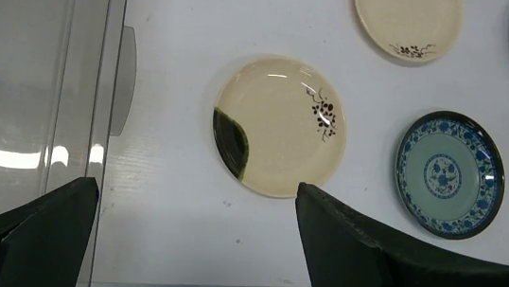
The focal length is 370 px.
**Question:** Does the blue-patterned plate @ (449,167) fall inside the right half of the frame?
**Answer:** yes

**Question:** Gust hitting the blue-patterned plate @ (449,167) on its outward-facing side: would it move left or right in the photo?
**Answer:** left

